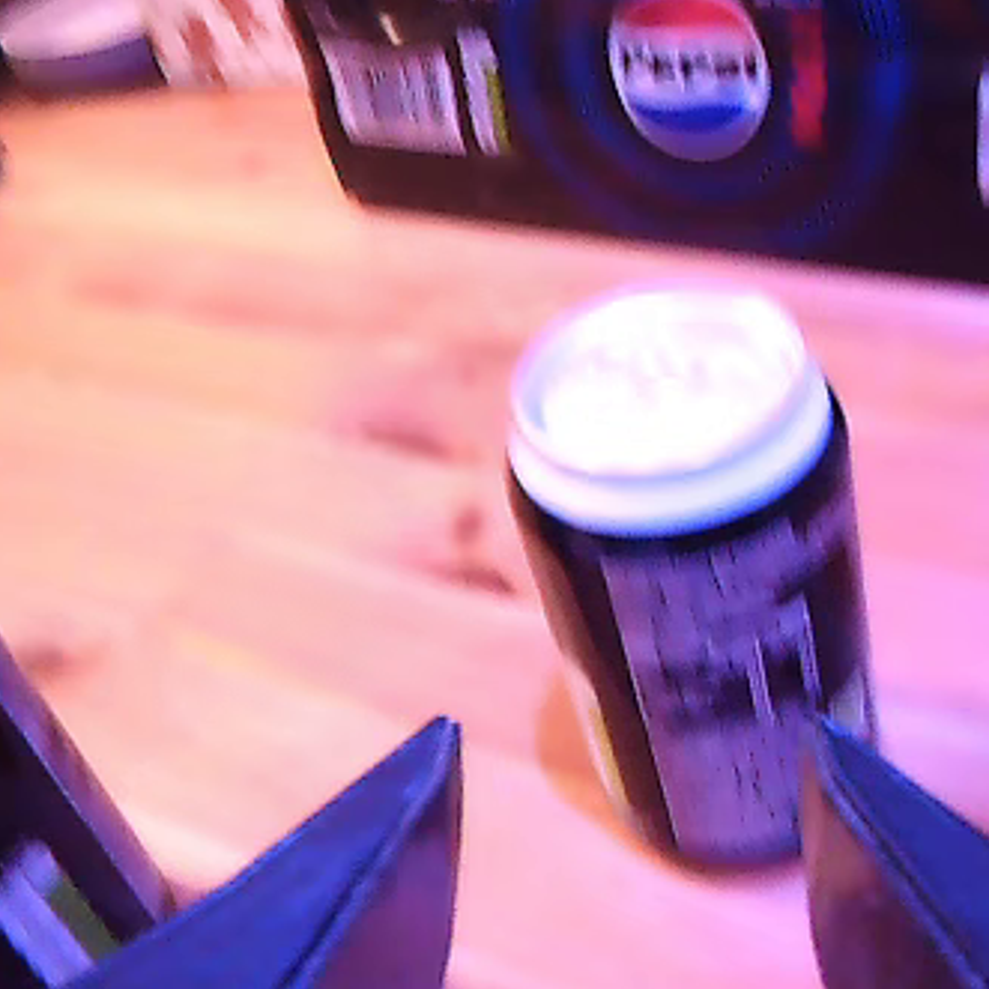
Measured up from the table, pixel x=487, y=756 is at 0 inches.
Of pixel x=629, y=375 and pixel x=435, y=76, pixel x=435, y=76 is lower.
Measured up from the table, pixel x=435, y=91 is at 2 inches.
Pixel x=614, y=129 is 2 inches above the table.
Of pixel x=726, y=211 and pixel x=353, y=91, pixel x=726, y=211 is lower.
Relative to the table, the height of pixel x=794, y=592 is 3 inches.
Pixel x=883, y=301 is 0 inches above the table.
